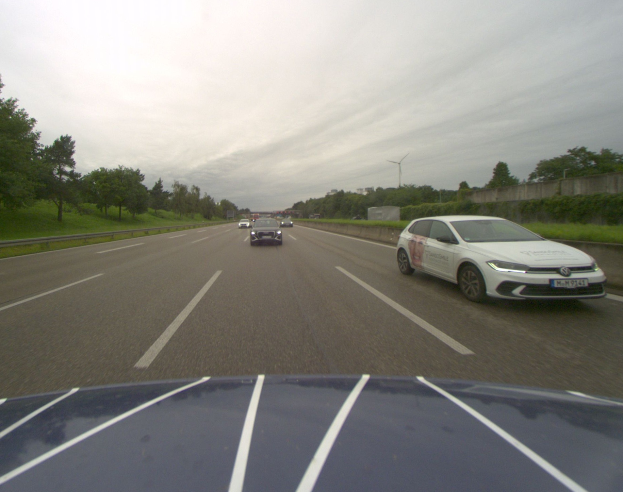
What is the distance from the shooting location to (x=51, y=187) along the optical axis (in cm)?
2912

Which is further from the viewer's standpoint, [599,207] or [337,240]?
[599,207]

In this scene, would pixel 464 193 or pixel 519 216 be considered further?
pixel 464 193

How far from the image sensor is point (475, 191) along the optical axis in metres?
57.7

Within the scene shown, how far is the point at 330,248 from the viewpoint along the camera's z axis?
16.0m

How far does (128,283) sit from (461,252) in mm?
8452

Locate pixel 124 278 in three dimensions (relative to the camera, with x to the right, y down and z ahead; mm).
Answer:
(-5553, 970, 8446)

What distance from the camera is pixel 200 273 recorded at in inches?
351

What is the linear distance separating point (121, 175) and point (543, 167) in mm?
73433

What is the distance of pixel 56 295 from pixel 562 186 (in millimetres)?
51419

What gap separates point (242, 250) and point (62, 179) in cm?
3002

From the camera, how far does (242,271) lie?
967 centimetres

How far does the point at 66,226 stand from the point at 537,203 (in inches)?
2325

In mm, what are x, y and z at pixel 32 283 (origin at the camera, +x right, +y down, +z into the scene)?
(-8038, 1107, 7825)

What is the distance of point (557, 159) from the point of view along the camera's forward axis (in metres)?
61.3

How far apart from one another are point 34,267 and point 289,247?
37.0 feet

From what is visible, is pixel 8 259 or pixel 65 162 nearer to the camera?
pixel 8 259

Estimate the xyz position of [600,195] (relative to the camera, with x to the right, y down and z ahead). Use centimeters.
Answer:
(2969, -562, 3780)

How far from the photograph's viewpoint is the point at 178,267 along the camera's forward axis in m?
10.5

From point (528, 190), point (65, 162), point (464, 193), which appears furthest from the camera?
point (464, 193)

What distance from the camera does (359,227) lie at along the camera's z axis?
22512 millimetres

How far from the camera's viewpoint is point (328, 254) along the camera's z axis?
13788mm

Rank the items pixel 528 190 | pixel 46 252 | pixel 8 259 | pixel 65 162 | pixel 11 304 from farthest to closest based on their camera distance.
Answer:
pixel 528 190
pixel 65 162
pixel 46 252
pixel 8 259
pixel 11 304
